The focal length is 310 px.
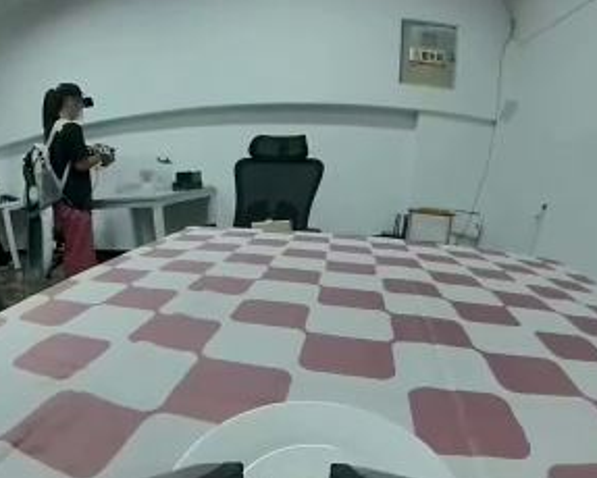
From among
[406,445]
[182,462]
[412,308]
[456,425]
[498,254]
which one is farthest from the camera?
[498,254]

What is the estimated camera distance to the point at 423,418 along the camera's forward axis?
7.32 inches

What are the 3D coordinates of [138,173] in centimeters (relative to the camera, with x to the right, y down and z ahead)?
(-135.2, -60.2, 255.5)

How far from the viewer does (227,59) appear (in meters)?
2.671

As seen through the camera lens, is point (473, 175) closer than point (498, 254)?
No

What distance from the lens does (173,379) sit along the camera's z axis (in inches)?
8.60

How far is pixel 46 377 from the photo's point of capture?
20.3 cm

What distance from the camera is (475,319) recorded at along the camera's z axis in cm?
34.8

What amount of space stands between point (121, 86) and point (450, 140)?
10.079ft

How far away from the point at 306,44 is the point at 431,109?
1155 mm

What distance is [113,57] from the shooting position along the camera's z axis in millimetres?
2766

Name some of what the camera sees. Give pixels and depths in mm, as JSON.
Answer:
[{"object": "white plate", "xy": [242, 431], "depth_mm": 159}]

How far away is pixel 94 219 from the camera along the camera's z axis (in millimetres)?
3231

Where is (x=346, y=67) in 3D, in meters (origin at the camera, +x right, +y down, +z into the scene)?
(0.395, -1.446, 2.572)

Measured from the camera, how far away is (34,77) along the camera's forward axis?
289.5 centimetres

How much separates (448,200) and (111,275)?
2.818 m

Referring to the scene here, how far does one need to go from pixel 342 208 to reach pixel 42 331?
2.743m

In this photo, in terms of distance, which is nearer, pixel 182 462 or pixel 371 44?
pixel 182 462
